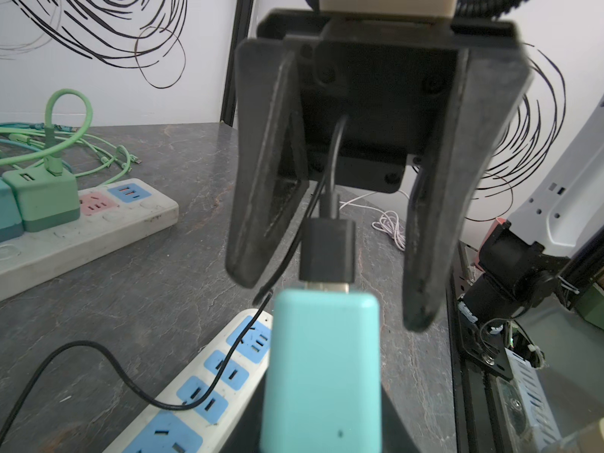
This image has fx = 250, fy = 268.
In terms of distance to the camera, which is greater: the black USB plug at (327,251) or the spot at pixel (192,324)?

the spot at pixel (192,324)

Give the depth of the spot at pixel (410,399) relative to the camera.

25.4 centimetres

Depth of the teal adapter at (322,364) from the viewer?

5.2 centimetres

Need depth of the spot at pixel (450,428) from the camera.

24.1 centimetres

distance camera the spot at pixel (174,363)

22.0 centimetres

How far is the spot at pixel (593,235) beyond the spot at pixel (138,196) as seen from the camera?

18.3 centimetres

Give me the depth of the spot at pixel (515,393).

29.5 centimetres

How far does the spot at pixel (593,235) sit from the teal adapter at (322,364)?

79.6 centimetres

